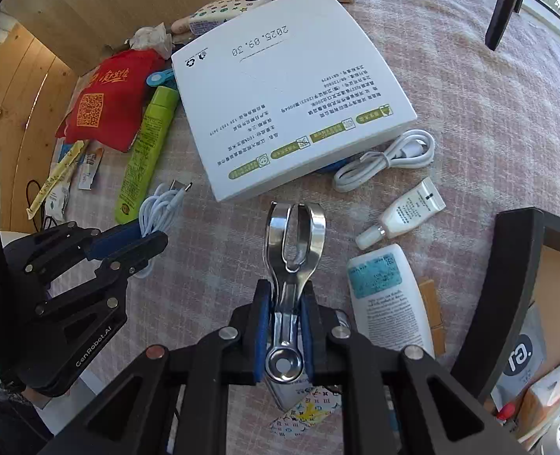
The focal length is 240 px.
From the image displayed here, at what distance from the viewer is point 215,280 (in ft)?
0.59

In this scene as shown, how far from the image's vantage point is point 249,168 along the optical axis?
116mm

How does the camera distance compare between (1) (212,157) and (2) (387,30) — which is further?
(2) (387,30)

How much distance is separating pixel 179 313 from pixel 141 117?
0.19 meters

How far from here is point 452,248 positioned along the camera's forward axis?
0.425 feet

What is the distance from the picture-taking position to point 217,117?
11.7 cm

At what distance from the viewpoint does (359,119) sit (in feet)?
0.34

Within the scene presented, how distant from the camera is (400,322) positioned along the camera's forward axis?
4.78 inches

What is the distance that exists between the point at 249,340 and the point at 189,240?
0.13m

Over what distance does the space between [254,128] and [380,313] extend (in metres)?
0.12

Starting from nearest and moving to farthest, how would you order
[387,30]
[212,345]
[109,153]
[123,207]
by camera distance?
[212,345] → [387,30] → [123,207] → [109,153]

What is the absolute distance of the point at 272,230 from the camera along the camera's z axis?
4.39 inches

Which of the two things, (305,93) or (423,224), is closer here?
(305,93)

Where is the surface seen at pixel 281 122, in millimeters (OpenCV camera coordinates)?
(0, -51, 110)

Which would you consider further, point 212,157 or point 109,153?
point 109,153

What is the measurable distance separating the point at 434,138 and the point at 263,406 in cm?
25.0

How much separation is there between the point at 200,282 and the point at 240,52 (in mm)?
169

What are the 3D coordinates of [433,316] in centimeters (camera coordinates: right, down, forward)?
(10.3, 6.1, 13.0)

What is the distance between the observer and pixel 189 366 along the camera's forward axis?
0.07 metres

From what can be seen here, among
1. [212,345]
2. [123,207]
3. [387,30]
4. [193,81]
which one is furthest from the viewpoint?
[123,207]

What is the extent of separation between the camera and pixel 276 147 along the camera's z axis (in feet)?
0.37

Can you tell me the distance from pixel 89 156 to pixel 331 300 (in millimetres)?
325

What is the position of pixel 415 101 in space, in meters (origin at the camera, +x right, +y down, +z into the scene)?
(0.098, -0.091, 0.137)
